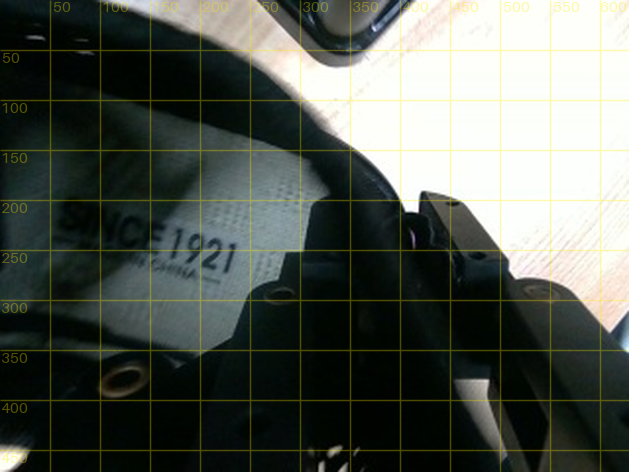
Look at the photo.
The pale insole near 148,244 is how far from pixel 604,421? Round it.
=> 0.11 m
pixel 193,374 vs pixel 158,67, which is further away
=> pixel 158,67
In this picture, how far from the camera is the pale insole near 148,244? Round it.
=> 0.12 m
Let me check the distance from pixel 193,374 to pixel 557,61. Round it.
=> 0.16 m
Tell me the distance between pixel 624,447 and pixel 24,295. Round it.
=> 0.13 m
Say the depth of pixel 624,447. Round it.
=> 0.04 m
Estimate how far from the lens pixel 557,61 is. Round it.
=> 0.15 m
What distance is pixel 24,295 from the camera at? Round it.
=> 0.11 m
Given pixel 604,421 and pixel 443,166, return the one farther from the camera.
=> pixel 443,166
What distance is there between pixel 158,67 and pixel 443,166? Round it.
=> 0.10 m
